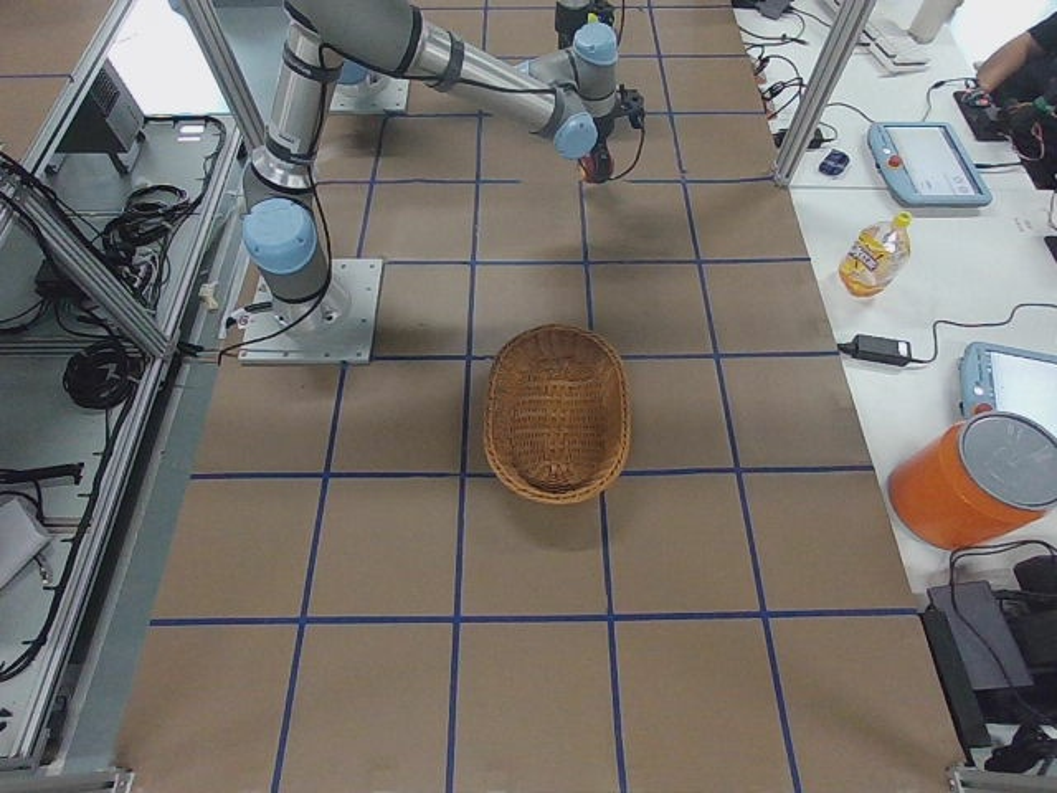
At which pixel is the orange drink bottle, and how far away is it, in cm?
(879, 251), 125.2 cm
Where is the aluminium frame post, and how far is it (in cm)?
(811, 121), 126.2 cm
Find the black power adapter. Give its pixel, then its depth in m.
(892, 351), 1.247 m
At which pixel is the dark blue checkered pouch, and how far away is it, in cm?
(834, 162), 152.0 cm
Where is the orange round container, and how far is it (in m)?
(981, 479), 0.914 m
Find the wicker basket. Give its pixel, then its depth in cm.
(559, 417), 109.2 cm
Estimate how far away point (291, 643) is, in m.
0.93
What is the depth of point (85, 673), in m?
1.65
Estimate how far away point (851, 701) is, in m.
0.88
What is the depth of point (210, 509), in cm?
103.2
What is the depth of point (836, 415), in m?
1.11
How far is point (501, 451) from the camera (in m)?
1.02
